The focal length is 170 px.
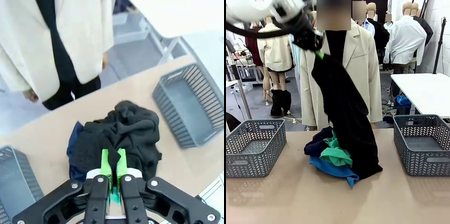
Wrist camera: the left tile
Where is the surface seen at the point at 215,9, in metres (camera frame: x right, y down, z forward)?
(1.048, -1.078, 1.279)

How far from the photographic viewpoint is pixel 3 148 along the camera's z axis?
47.4 cm

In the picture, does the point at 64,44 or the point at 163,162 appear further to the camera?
the point at 163,162

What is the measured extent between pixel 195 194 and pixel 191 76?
20.73 inches

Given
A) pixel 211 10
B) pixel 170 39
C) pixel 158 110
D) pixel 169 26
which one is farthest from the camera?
pixel 170 39

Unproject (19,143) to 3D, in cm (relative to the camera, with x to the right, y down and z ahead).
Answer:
(-37.1, 12.6, 60.1)

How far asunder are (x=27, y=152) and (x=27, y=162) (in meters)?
0.04

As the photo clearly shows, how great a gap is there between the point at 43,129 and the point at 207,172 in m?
0.72

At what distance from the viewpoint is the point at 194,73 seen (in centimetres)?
67.4

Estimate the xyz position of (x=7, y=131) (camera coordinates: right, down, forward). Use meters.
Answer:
(-1.047, 0.189, 1.456)

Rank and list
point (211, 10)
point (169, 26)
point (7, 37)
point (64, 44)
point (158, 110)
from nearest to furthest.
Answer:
point (7, 37), point (64, 44), point (158, 110), point (169, 26), point (211, 10)

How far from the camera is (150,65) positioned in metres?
1.84

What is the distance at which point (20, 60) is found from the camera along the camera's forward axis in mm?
497

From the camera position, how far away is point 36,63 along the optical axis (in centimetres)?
54.6

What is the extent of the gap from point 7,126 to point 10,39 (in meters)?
1.34

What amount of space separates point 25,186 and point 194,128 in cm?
75.0

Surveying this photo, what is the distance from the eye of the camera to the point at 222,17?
1255mm

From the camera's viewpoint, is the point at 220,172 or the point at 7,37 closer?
the point at 7,37

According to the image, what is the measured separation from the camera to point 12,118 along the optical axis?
4.917ft

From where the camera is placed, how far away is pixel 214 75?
1.75 m

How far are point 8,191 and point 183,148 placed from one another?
0.74 meters

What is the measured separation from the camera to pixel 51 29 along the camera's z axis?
475 mm

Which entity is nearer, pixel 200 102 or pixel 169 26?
pixel 200 102
